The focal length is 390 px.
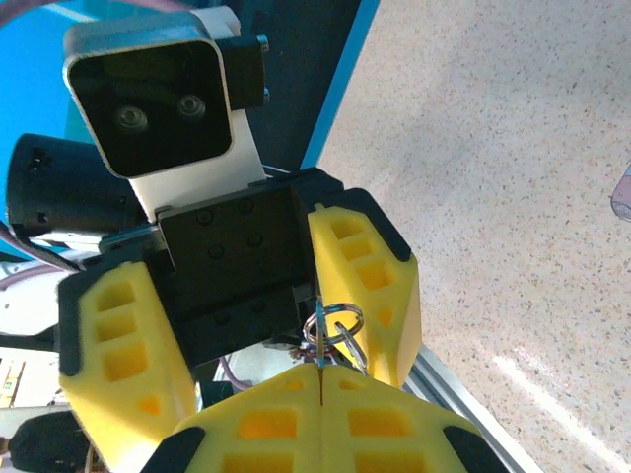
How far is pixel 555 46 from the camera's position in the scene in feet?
1.187

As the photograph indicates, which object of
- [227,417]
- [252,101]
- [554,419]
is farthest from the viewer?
[554,419]

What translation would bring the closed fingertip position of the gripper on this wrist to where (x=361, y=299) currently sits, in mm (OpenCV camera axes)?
(12, -17, 21)

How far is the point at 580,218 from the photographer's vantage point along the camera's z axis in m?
0.322

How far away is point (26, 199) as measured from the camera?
0.181 metres

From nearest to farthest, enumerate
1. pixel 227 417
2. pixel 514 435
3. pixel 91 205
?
1. pixel 227 417
2. pixel 91 205
3. pixel 514 435

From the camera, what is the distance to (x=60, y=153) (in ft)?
0.629

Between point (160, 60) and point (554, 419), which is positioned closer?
point (160, 60)

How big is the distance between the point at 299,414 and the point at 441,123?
465mm

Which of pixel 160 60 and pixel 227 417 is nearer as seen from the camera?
pixel 227 417

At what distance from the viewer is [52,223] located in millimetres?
188

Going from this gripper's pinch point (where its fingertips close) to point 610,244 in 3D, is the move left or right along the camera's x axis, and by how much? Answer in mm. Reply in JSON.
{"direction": "right", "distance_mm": 230}

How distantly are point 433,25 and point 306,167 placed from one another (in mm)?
352

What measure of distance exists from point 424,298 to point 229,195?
1.155 ft

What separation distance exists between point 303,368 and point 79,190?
0.162 meters

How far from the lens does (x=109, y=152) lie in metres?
0.119

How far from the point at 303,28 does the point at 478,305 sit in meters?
0.561

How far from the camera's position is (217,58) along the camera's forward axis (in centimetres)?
11.6

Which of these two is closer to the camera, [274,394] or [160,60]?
[274,394]

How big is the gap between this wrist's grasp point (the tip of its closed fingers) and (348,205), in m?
0.069

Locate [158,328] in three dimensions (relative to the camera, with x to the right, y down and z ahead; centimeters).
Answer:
(-4.5, 2.5, 10.8)

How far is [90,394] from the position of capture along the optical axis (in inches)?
3.66

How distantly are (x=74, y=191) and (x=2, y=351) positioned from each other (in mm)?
284

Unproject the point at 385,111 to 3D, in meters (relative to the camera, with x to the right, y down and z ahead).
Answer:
(0.102, -0.190, 0.568)

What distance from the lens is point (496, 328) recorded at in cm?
37.1

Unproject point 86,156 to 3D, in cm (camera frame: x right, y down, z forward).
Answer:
(-11.9, -4.3, 19.7)

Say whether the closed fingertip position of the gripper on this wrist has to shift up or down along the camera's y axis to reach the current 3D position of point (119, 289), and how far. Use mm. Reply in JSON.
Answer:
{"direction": "up", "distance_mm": 20}
